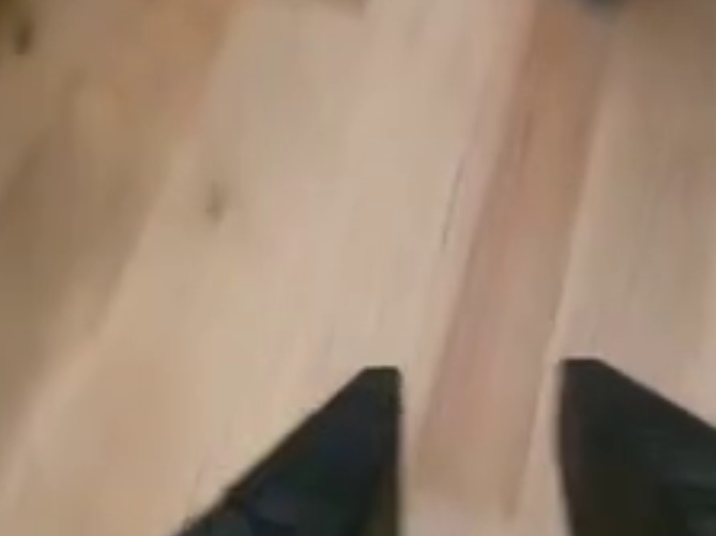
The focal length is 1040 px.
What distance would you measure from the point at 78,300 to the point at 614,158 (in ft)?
0.574

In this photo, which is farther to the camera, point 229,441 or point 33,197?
point 33,197

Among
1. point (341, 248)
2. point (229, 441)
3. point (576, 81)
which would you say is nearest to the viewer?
point (229, 441)

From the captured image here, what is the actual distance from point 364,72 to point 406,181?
46 mm

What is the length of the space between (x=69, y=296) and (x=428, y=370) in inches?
4.43

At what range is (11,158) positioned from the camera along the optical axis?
0.345m

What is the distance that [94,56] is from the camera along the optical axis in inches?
14.27

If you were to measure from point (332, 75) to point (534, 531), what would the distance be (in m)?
0.164

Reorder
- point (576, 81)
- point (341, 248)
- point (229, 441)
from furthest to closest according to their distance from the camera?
point (576, 81)
point (341, 248)
point (229, 441)

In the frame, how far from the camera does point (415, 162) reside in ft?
1.107

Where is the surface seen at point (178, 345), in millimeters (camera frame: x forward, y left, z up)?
(313, 54, -23)

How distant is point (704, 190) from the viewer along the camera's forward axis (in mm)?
328

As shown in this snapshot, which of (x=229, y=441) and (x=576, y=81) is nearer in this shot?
(x=229, y=441)

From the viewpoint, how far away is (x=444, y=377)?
0.998 ft

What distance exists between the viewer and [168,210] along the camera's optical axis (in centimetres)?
33.4

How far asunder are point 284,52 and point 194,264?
8.5 centimetres

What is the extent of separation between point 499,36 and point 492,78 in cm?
1.8

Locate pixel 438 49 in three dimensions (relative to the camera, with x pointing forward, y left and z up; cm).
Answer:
(35.7, -2.8, 7.6)

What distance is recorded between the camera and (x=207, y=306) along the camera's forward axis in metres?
0.318

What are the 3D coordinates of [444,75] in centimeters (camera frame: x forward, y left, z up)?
(35.2, -2.9, 6.6)

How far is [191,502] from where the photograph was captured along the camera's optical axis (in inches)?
11.49

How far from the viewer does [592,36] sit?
0.356 m

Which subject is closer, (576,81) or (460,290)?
(460,290)
